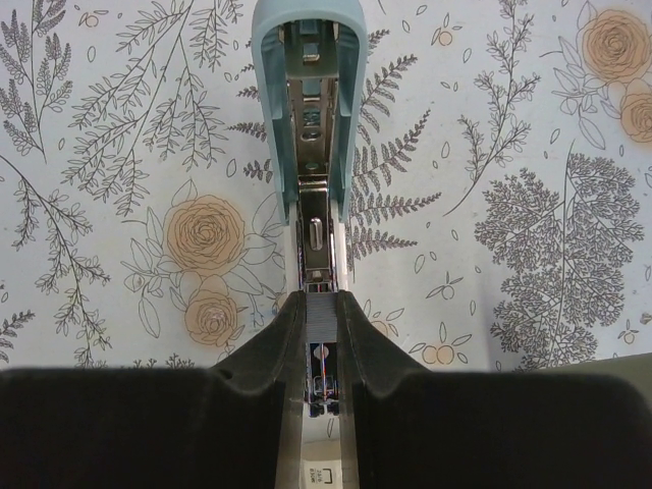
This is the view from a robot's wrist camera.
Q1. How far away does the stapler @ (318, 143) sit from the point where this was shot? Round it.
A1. 0.14 m

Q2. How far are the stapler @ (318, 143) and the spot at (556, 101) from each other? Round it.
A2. 0.15 m

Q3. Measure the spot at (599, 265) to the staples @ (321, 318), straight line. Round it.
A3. 0.16 m

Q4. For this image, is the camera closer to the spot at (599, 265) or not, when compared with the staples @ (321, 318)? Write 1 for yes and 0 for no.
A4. 0

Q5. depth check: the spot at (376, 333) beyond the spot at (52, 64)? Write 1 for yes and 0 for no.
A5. 0

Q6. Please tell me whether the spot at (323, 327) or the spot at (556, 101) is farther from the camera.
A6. the spot at (556, 101)

